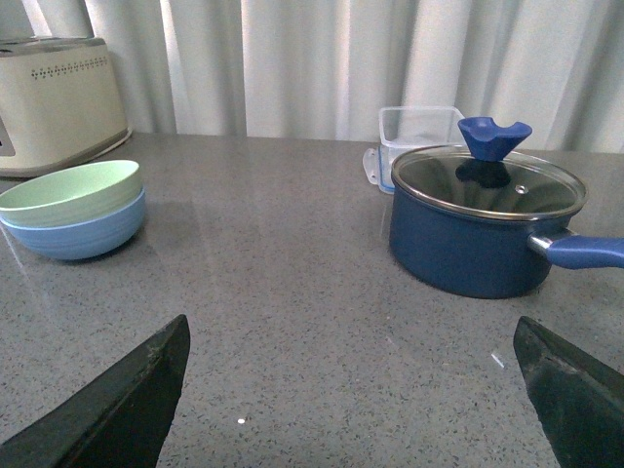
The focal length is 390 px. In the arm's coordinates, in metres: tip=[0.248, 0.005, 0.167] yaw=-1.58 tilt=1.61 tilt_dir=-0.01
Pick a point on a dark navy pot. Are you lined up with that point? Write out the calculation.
Dark navy pot: at (483, 229)
Spot straight below the gripper: below the picture
Offset right in the picture ≈ 0.126 m
Offset up in the picture ≈ 0.203 m
Picture right, in the arm's axes = (cos(yaw), sin(yaw)) = (cos(-1.58), sin(-1.58)) = (-0.009, -1.000)
Picture up, in the arm's axes = (-sin(yaw), cos(yaw)) = (1.000, -0.009)
Move = offset right · picture right + offset up · picture up = 0.126 · (-0.009, -1.000) + 0.203 · (1.000, -0.009) = (0.202, -0.128) m
Goal = tip + move = (0.248, 0.005) + (0.202, -0.128) = (0.450, -0.123) m
Distance to move = √(0.202² + (-0.128)²) = 0.239 m
Lined up (within 0.02 m)? 0.239 ≥ 0.02, so no
